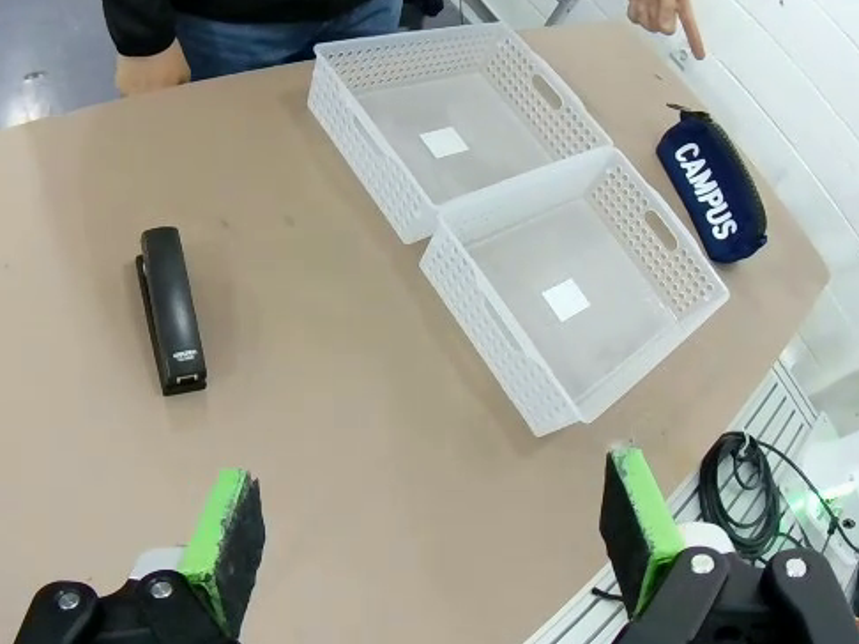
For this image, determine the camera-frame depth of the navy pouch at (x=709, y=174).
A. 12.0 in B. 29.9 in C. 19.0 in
B.
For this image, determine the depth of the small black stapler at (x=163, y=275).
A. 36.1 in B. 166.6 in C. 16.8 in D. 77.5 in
C.
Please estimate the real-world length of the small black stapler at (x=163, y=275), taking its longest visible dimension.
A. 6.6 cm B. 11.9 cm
B.
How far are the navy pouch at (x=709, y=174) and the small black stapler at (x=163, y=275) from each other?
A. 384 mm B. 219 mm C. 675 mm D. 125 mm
C.
